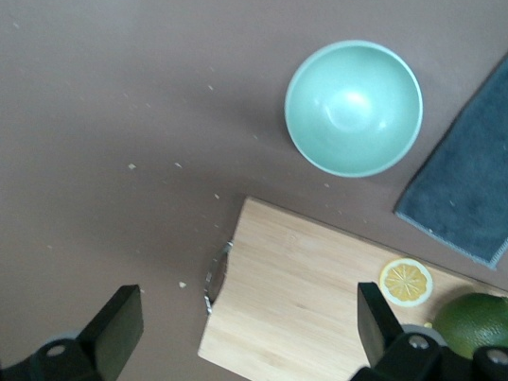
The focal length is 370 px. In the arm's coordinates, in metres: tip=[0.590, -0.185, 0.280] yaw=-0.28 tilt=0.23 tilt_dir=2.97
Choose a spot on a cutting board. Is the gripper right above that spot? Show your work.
Cutting board: pixel (282, 321)
Going straight down, the gripper lands at: (316, 172)
Error right in the image ≈ -0.040 m
Error up in the image ≈ -0.189 m
Image right, in the arm's axes = (cos(yaw), sin(yaw)) = (cos(-0.28), sin(-0.28)) = (0.961, -0.276)
Image up, in the arm's axes = (-sin(yaw), cos(yaw)) = (0.276, 0.961)
Move = error right × image right + error up × image up = -0.040 × (0.961, -0.276) + (-0.189) × (0.276, 0.961) = (-0.091, -0.171) m
Goal = tip + move = (0.590, -0.185) + (-0.091, -0.171) = (0.499, -0.356) m
Distance to move = √((-0.091)² + (-0.171)²) = 0.194 m
Lined up (within 0.02 m)? 0.194 ≥ 0.02, so no
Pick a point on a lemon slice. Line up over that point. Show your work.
Lemon slice: pixel (406, 281)
Going straight down, the gripper lands at: (316, 172)
Error right in the image ≈ 0.104 m
Error up in the image ≈ -0.120 m
Image right, in the arm's axes = (cos(yaw), sin(yaw)) = (cos(-0.28), sin(-0.28)) = (0.961, -0.276)
Image up, in the arm's axes = (-sin(yaw), cos(yaw)) = (0.276, 0.961)
Move = error right × image right + error up × image up = 0.104 × (0.961, -0.276) + (-0.120) × (0.276, 0.961) = (0.067, -0.144) m
Goal = tip + move = (0.590, -0.185) + (0.067, -0.144) = (0.657, -0.329) m
Distance to move = √(0.067² + (-0.144)²) = 0.159 m
Lined up before the move (within 0.02 m)? 0.159 ≥ 0.02, so no
